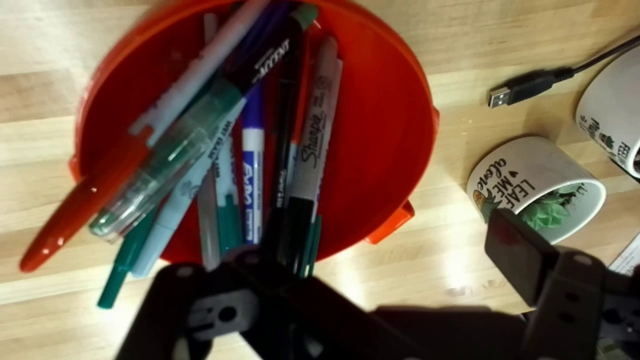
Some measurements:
Please verify whether the lens is less than 50 cm from the white succulent pot at 514,175. True or false? Answer: true
Which is farther away in this picture, the grey Sharpie at 313,135 or point 516,47? Answer: point 516,47
how far the red-capped marker at 82,203 from the blue Expo marker at 253,185
[cm] Roughly is fine. Just the number. Answer: 7
closer to camera: the blue Expo marker at 253,185 or the red-capped marker at 82,203? Answer: red-capped marker
Is the orange-red cup at 384,125 farther from the camera than point 468,344, or is it the other way around? Answer: orange-red cup at 384,125
Report the depth value at point 261,129. [cm] Roughly is fine. Just the number. Answer: 17
What distance separates point 479,148 from the camera? [cm] Roughly is fine. Just the number. Answer: 28
